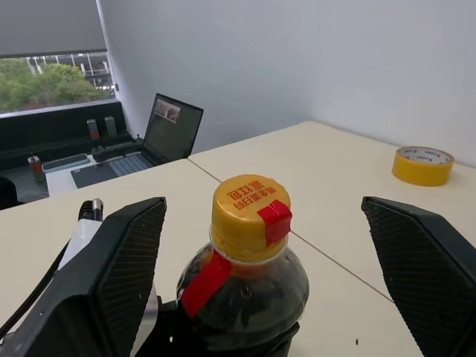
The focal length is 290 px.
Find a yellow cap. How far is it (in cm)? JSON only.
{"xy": [245, 198], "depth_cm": 9.6}
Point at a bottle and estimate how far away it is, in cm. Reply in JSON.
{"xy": [243, 286], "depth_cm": 10.9}
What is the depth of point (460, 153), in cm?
51.6
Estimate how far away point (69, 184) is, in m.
0.797
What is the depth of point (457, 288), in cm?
6.1
